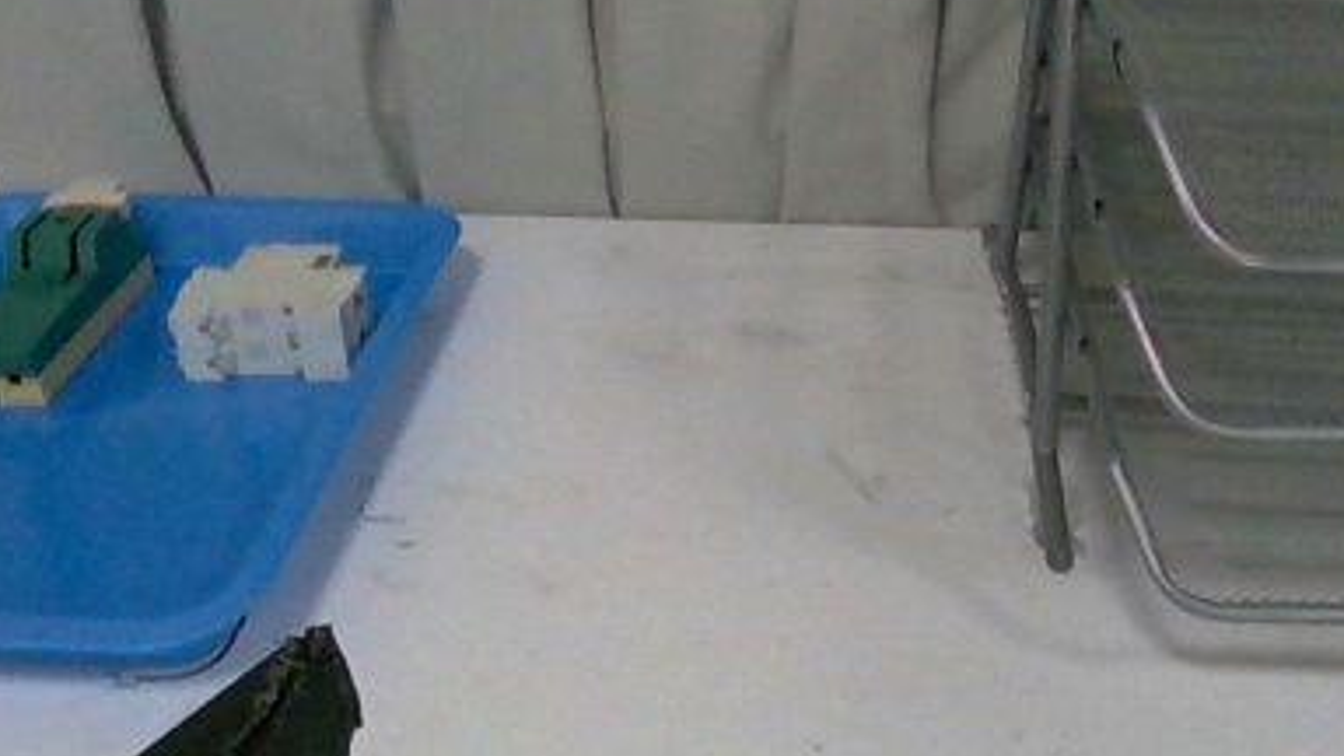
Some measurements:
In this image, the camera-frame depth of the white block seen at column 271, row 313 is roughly 60.3 cm.
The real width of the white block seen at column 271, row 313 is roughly 8.4 cm.
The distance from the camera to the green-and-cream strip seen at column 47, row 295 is 62.8 cm.
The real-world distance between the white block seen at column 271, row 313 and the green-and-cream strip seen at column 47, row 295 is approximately 11.4 cm.
